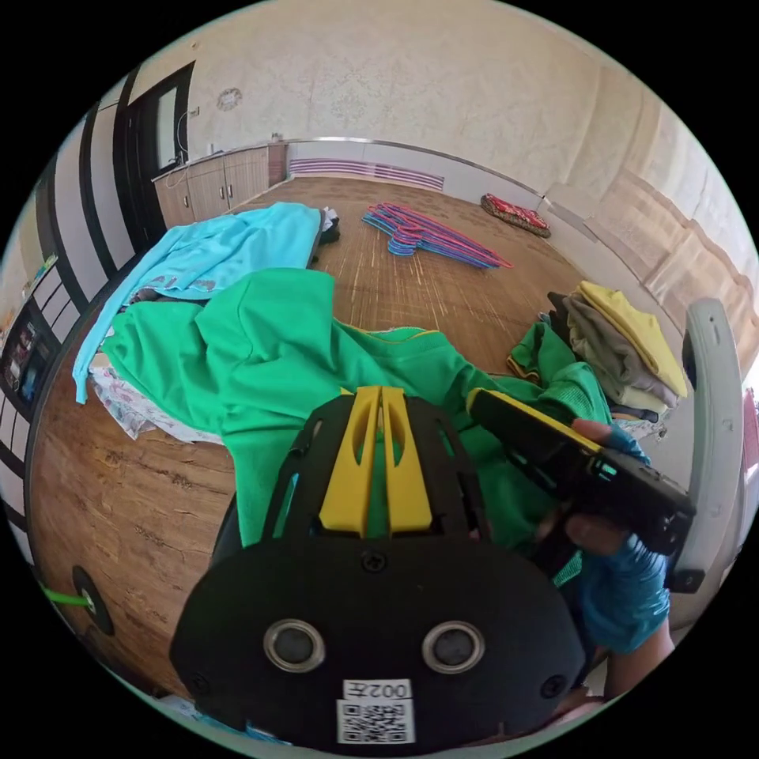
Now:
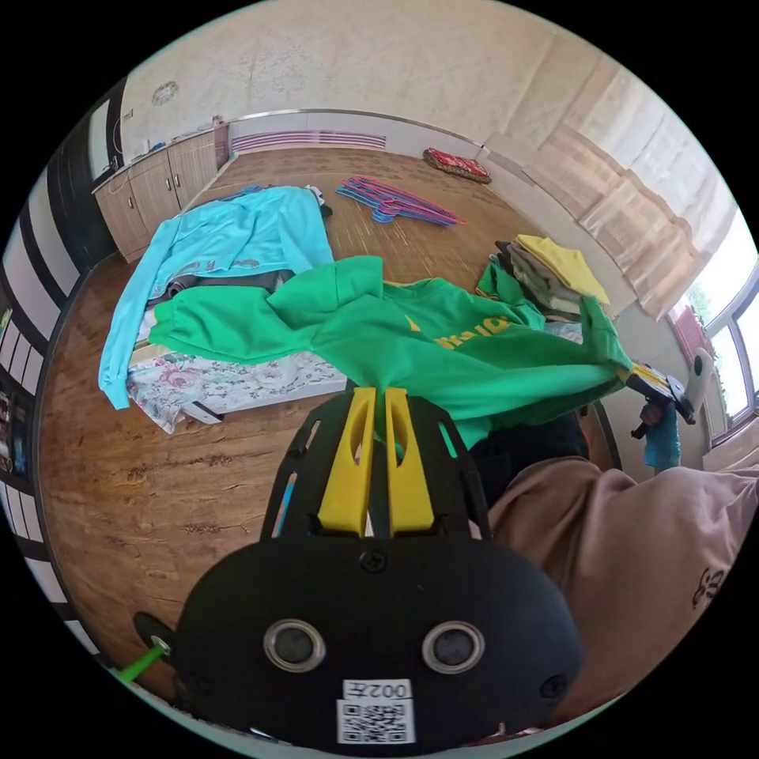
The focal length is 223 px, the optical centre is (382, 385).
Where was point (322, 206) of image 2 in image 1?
[326, 229]
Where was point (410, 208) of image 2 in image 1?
[438, 240]
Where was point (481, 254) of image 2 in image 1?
[526, 311]
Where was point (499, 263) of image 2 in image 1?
[550, 324]
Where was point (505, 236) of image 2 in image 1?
[562, 288]
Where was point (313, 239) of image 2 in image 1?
[289, 263]
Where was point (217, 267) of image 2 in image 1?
[174, 285]
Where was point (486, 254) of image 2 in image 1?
[534, 310]
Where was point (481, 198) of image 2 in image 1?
[537, 249]
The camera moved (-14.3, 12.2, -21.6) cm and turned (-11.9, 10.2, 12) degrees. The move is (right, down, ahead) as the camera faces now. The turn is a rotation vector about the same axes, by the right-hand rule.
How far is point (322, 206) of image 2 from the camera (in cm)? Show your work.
Match in image 1: (326, 229)
Lens distortion: too large to triangulate
Estimated depth ≈ 64.4 cm
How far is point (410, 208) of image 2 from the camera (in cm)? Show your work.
Match in image 1: (438, 240)
Lens distortion: too large to triangulate
Estimated depth ≈ 73.1 cm
